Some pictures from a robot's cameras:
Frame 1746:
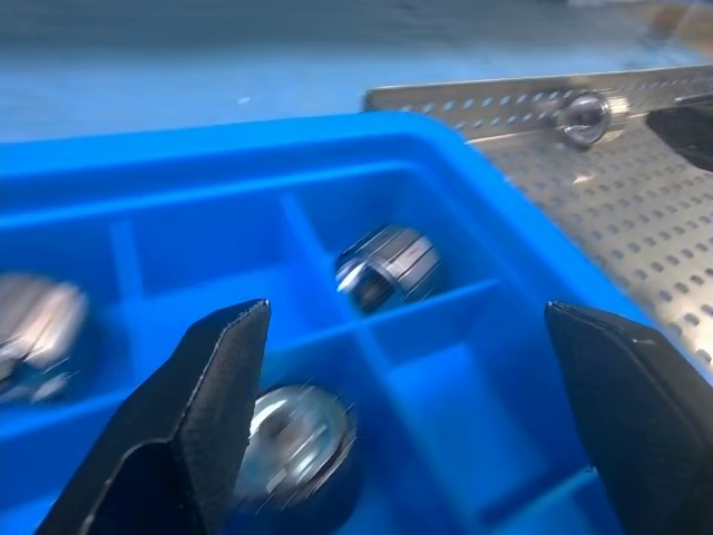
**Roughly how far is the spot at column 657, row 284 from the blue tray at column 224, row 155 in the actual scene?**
Best guess: 8.3 in.

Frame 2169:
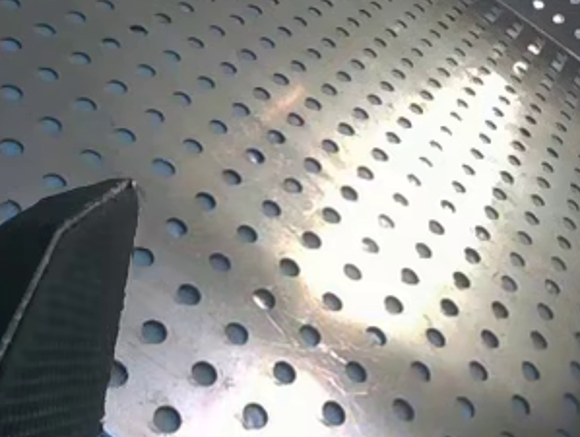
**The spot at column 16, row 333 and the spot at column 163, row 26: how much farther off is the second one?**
Roughly 7.5 in farther from the camera.

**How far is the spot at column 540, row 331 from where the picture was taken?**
9.7 in.

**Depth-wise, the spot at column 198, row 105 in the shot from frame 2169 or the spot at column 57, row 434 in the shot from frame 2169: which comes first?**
The spot at column 57, row 434 in the shot from frame 2169 is nearer.

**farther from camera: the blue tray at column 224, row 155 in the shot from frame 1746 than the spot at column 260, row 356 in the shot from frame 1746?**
yes

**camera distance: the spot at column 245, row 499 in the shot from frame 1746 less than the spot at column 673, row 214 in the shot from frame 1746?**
yes

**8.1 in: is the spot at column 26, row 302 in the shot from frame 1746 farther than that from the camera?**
no

